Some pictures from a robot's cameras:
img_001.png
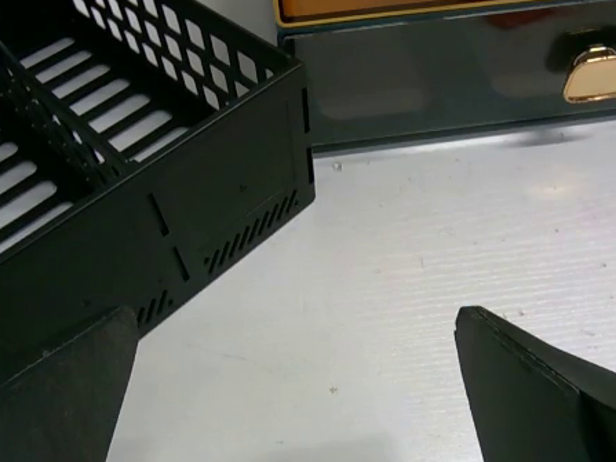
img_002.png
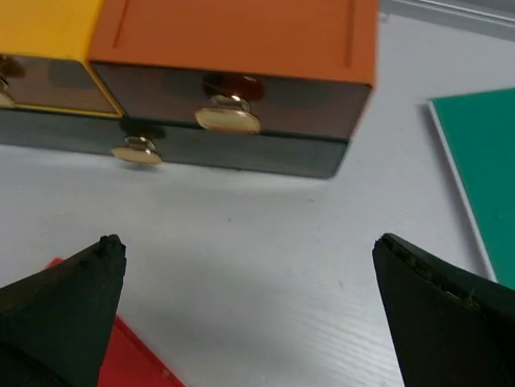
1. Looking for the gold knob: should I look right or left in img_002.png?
Left
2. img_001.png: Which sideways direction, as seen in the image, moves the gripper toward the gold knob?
Right
